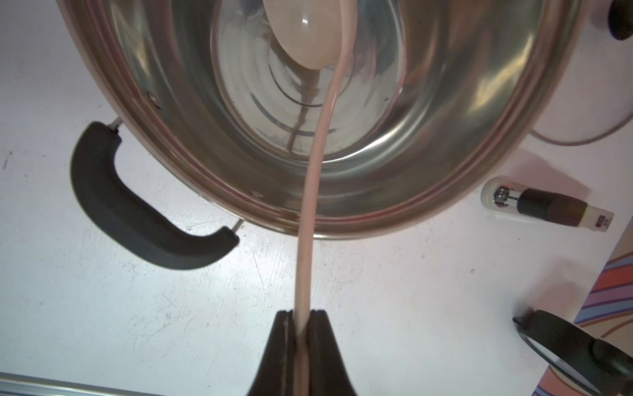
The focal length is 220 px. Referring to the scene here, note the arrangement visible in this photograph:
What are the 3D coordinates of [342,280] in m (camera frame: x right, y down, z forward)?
(0.043, 0.094, 0.272)

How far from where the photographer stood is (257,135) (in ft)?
0.722

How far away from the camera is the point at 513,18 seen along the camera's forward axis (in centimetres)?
14.4

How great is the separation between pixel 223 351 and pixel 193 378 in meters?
0.049

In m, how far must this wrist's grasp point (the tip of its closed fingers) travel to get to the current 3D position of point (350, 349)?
0.248

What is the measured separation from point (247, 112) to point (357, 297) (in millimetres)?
238

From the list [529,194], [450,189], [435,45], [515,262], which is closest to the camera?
[450,189]

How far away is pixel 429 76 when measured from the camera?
0.201 m

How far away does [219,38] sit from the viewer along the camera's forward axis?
0.661 feet

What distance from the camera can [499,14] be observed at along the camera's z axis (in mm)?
151

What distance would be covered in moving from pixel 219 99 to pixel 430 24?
0.644 feet

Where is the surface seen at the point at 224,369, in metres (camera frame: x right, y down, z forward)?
(-0.104, 0.199, 0.274)

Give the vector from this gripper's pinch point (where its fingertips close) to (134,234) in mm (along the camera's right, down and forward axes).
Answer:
(-85, -34, 12)

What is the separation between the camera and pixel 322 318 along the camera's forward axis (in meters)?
0.084

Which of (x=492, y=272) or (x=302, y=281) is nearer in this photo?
(x=302, y=281)

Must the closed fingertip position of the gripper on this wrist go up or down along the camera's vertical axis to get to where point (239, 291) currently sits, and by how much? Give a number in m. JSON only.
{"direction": "down", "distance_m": 0.051}

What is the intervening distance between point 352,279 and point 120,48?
277 millimetres

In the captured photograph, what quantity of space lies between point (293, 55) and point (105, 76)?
14.9 centimetres

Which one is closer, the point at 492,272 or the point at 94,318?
the point at 94,318

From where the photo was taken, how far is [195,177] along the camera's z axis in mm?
116

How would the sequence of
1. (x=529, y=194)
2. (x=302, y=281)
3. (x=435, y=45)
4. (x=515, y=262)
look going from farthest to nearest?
(x=515, y=262) > (x=529, y=194) > (x=435, y=45) > (x=302, y=281)

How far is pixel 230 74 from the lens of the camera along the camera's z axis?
0.209 meters

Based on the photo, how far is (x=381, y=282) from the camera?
28.0cm

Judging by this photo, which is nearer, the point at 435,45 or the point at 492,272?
the point at 435,45

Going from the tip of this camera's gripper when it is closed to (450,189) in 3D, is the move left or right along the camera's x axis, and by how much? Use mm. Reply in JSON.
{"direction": "right", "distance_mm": 87}

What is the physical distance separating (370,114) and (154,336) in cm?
33.4

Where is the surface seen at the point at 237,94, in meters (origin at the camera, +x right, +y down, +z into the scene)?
(-0.068, -0.092, 0.213)
